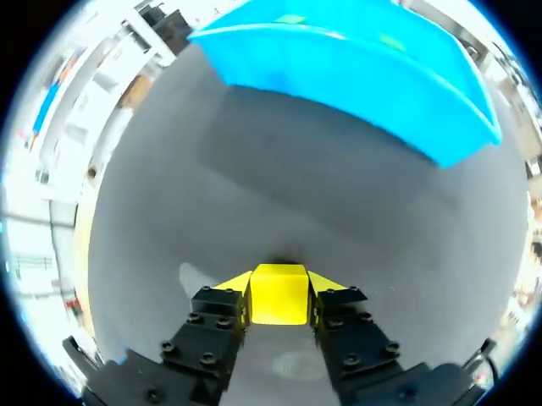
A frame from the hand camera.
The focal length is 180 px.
Q: Can you tell how far the yellow cube at pixel x=278, y=294 is from the camera in inches? Round it. Tell me briefly.
A: 3 inches from the camera.
Q: Guess how far the point at x=304, y=234 is from the lens. Use inches. Round it. Tell me briefly.
A: 5 inches.
Q: Who is nearer to the camera, the point at x=137, y=261 or the point at x=287, y=236? Answer in a sentence.
A: The point at x=287, y=236 is nearer the lens.
Q: Next, the distance between the yellow cube at pixel x=278, y=294 and the point at x=373, y=114. Use inches. Round it. Tell me briefly.
A: roughly 5 inches
